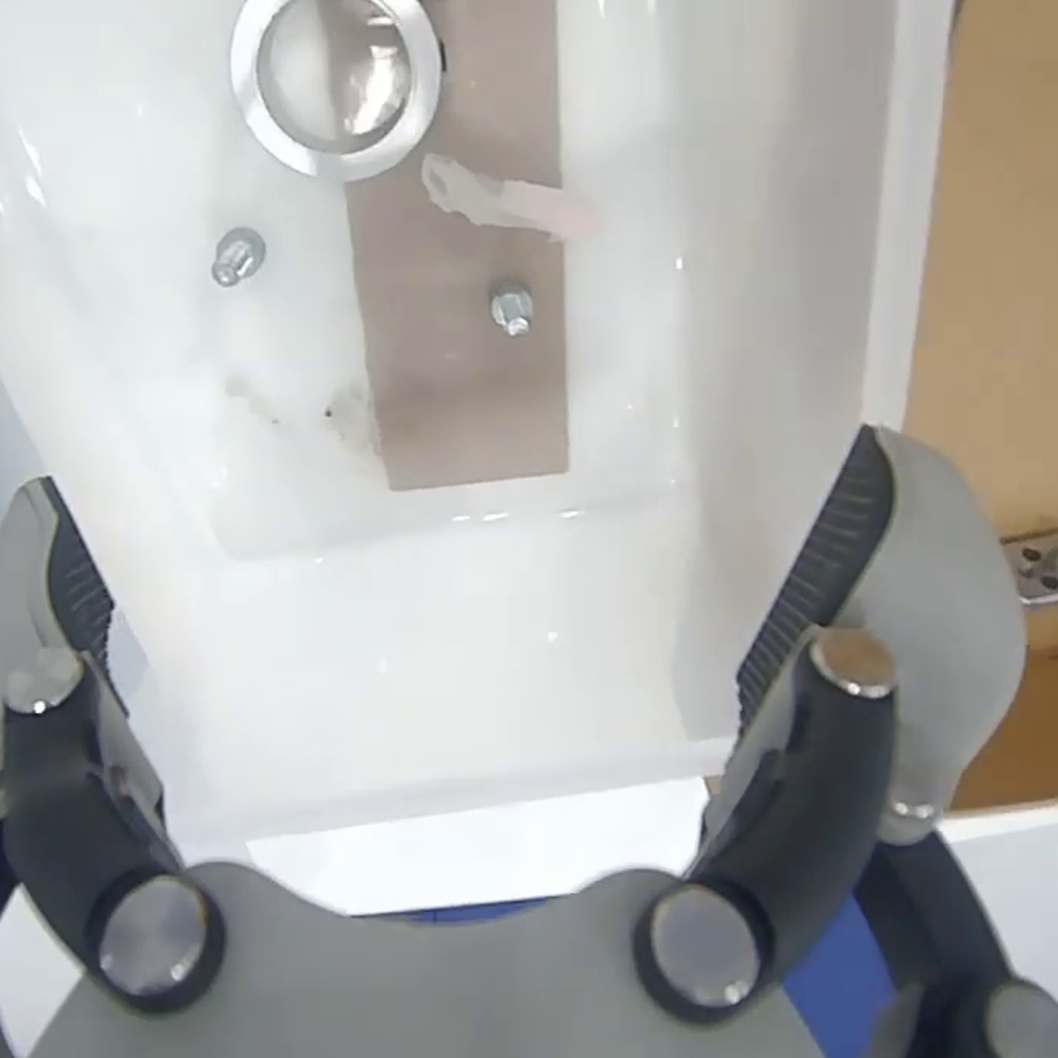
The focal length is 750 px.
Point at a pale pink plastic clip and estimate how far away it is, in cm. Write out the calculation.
Location: (510, 199)
Edge pixels: (422, 180), (592, 226)
Apparent size = √((592 − 422)² + (226 − 180)²) = 176 px
Physical size ≈ 4.9 cm
Depth = focal length × physical size ÷ apparent size = 750 × 4.9 ÷ 176 = 20.9 cm
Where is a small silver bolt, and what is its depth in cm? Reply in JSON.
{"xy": [238, 255], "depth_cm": 20.8}
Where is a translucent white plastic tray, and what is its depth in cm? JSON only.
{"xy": [100, 165], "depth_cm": 19.4}
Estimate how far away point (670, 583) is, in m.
0.29
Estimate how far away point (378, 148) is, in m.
0.18
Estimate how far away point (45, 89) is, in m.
0.18
